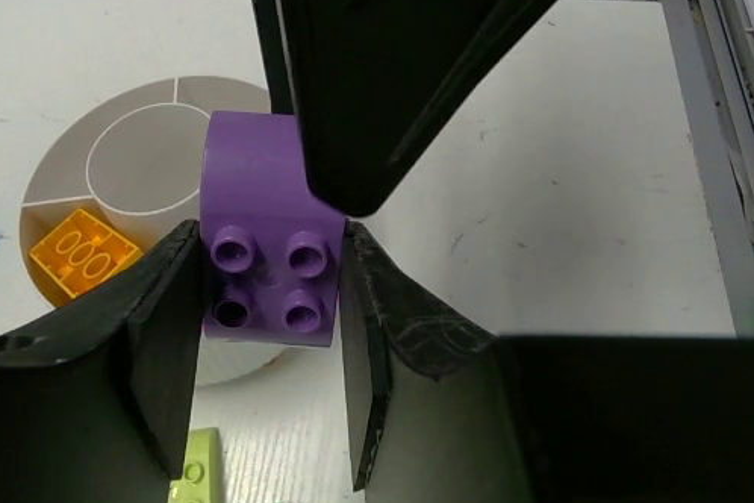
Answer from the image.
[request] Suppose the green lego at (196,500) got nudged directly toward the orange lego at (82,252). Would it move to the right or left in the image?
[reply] Left
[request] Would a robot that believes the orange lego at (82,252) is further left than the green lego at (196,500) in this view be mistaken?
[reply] No
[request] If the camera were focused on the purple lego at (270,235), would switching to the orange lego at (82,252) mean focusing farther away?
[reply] Yes
